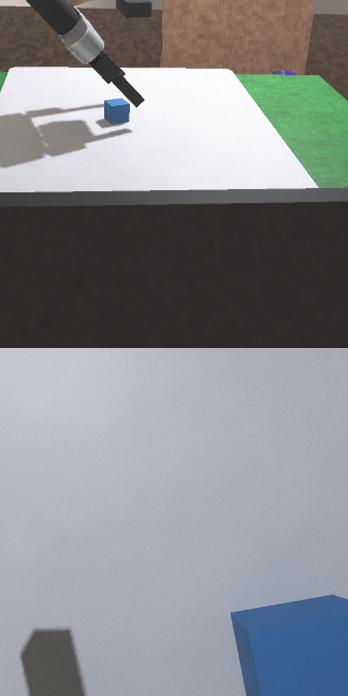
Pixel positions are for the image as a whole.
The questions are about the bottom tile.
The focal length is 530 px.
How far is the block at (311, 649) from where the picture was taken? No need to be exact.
0.13 metres
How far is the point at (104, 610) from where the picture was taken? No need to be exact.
0.15 metres
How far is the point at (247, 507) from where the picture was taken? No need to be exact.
0.16 metres
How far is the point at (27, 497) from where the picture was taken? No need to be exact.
0.15 metres
